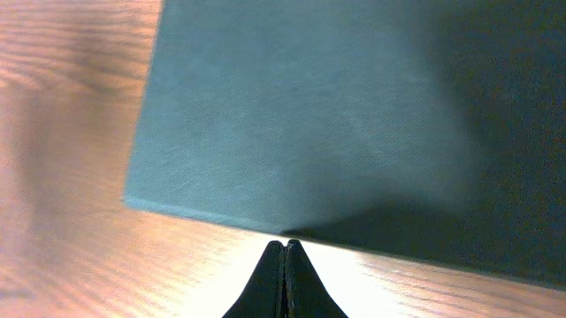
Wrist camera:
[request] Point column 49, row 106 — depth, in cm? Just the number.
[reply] 27.9
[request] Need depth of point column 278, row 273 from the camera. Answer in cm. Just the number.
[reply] 7.3
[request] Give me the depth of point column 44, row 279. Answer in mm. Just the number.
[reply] 239
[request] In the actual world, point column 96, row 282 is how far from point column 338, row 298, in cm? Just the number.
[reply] 18.6
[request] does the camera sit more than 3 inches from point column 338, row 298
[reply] Yes.
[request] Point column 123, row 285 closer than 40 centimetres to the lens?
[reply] Yes.
